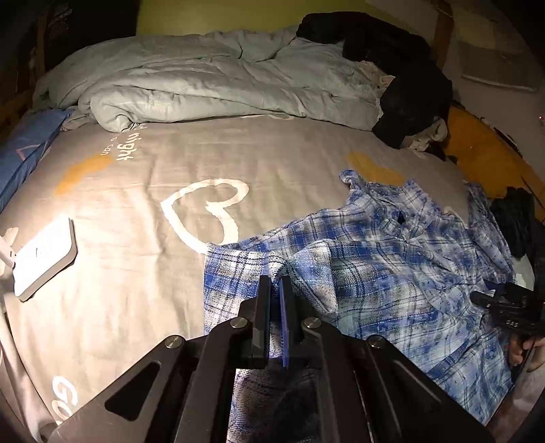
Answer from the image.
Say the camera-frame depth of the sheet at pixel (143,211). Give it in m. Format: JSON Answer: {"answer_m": 0.230}
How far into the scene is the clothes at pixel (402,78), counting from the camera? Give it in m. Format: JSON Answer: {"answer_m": 0.408}
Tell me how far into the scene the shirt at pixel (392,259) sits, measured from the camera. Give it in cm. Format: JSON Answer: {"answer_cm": 21.4}
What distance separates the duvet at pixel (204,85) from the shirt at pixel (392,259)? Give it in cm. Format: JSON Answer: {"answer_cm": 51.1}
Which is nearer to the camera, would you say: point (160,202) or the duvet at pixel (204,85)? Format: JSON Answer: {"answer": "point (160,202)"}
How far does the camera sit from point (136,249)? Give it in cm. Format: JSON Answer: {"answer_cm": 19.4}
